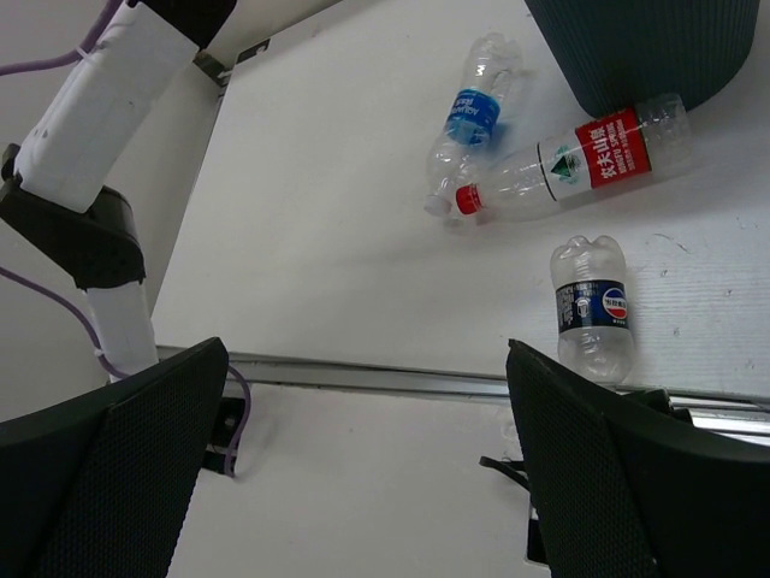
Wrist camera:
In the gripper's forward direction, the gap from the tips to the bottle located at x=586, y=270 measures 190 millimeters.
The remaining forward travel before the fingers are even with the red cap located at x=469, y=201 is 332 millimeters.
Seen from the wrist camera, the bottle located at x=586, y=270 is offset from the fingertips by 177 millimeters to the right.
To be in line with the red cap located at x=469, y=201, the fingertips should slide 98 millimeters to the right.
